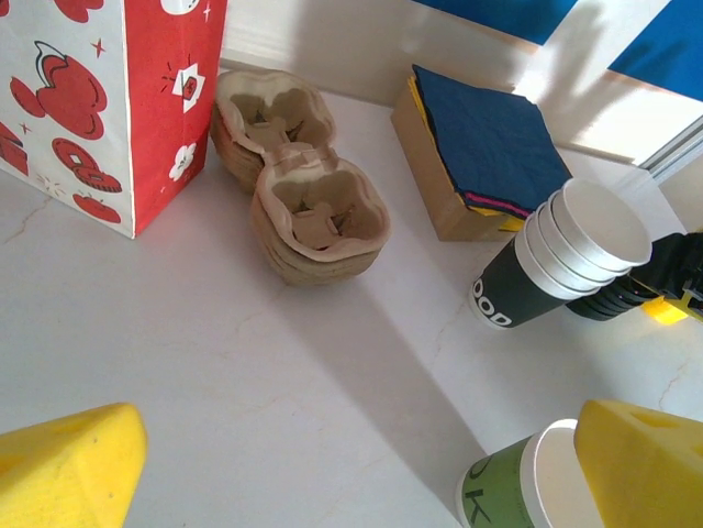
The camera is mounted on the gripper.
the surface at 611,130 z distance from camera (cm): 74.7
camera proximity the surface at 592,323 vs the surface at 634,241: surface at 634,241
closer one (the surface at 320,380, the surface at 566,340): surface at 320,380
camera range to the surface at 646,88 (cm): 67.5
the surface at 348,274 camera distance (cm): 36.6
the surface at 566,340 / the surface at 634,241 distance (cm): 17.5
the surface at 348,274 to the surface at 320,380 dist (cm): 9.1
